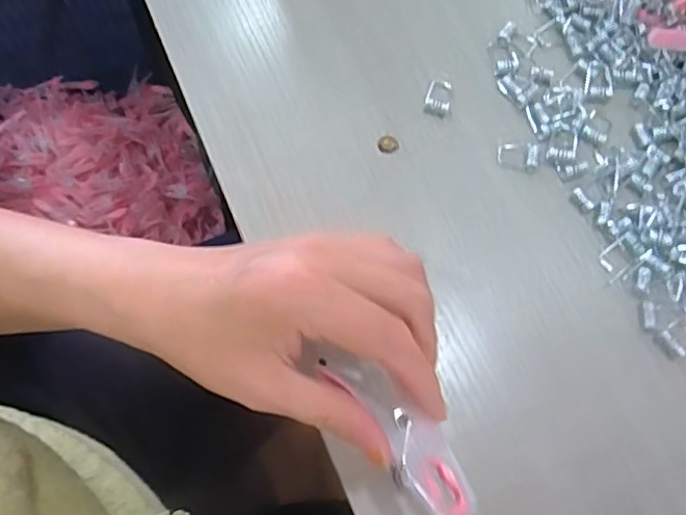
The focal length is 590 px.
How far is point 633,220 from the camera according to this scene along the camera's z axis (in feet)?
1.027

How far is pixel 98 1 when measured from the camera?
1013 millimetres

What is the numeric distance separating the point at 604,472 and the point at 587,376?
0.045m

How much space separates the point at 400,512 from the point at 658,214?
0.204 metres

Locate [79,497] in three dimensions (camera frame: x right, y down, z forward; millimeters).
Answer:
(-143, 131, 318)

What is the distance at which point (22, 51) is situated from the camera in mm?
1037

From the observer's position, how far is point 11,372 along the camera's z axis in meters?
0.434

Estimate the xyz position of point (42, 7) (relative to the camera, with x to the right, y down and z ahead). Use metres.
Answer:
(-0.507, -0.421, 0.986)

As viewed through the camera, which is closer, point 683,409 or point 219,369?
point 219,369

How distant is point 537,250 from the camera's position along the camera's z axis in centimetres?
31.1

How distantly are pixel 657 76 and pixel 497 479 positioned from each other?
247mm

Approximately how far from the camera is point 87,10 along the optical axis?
40.18 inches

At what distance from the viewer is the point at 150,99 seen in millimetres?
1094

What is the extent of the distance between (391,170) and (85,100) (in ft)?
3.085

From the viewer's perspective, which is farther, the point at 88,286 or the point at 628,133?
the point at 628,133

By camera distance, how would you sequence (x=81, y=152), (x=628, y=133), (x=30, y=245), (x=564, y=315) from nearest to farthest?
(x=30, y=245) → (x=564, y=315) → (x=628, y=133) → (x=81, y=152)

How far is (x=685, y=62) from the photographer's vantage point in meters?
0.339

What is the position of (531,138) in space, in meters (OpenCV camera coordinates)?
(0.106, -0.067, 0.330)

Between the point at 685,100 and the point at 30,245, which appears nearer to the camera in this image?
the point at 30,245

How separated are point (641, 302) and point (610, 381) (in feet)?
0.148

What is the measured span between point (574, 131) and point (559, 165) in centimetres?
2.4

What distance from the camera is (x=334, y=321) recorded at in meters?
0.214

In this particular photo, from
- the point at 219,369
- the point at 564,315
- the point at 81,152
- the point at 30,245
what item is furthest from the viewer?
the point at 81,152
